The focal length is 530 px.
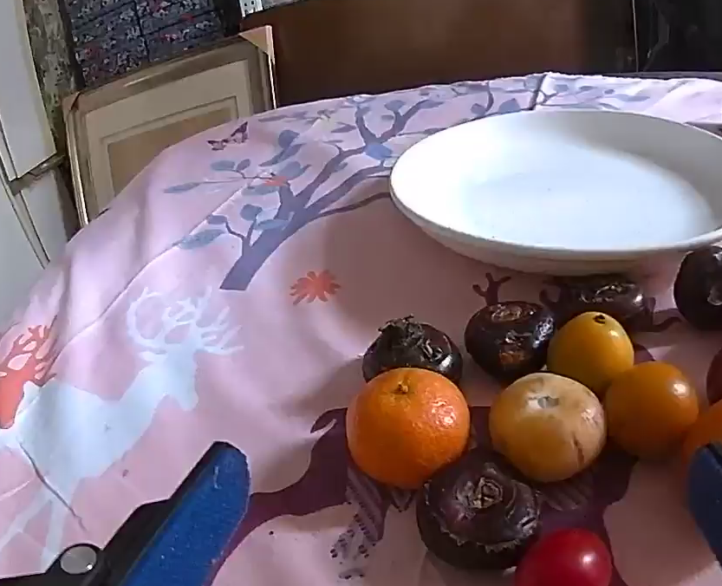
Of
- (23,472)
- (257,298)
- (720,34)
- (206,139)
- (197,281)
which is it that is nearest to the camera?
(23,472)

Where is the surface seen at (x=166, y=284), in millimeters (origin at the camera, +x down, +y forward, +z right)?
(-6, 367, -140)

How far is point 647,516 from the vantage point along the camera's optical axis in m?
0.157

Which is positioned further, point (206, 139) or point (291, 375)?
point (206, 139)

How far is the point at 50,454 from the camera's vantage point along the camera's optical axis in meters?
0.244

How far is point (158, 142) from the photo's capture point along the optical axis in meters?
1.290

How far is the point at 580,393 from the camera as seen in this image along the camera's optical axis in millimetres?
176

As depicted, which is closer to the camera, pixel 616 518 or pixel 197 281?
pixel 616 518

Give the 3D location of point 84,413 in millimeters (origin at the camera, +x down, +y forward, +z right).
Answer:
(65, 267, -158)

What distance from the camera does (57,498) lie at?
0.724 ft

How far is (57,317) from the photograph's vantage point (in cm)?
34.8

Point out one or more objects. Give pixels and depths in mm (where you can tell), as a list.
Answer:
- mandarin [409, 426]: 179 mm
- small red tomato [563, 575]: 128 mm
- dark water chestnut [477, 510]
- pale yellow fruit [546, 426]: 170 mm

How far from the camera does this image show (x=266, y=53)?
3.843 feet

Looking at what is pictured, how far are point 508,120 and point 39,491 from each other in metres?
0.439

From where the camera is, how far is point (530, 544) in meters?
0.150

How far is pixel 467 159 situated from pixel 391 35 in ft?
2.946

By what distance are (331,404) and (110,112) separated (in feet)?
4.437

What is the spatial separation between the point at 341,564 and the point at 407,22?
1.215 m
